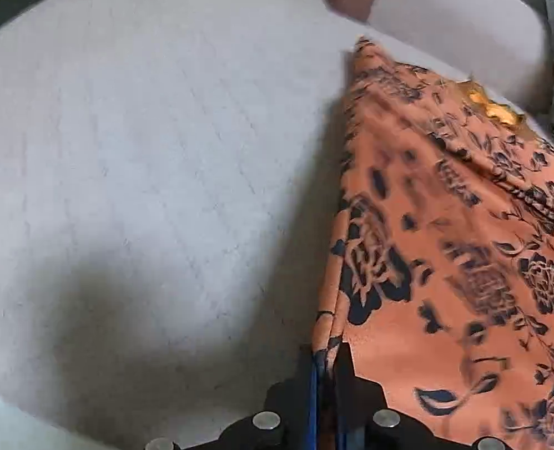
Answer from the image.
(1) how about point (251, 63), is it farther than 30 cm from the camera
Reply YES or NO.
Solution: YES
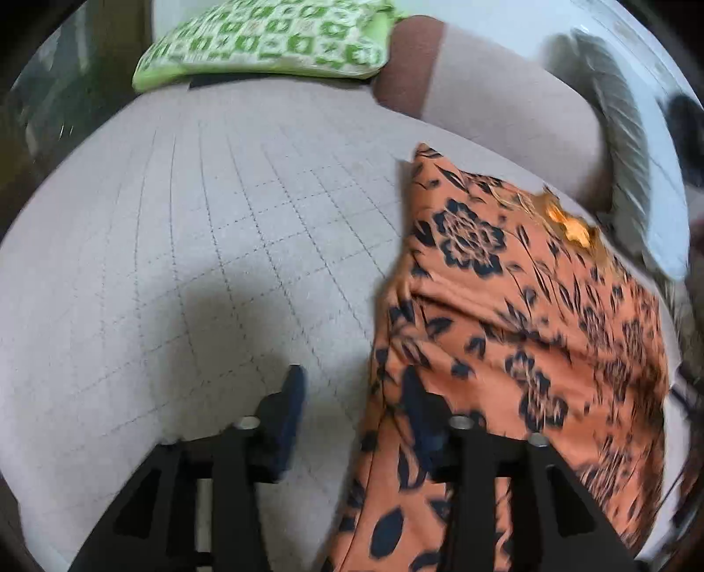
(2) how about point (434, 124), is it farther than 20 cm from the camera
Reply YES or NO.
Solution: YES
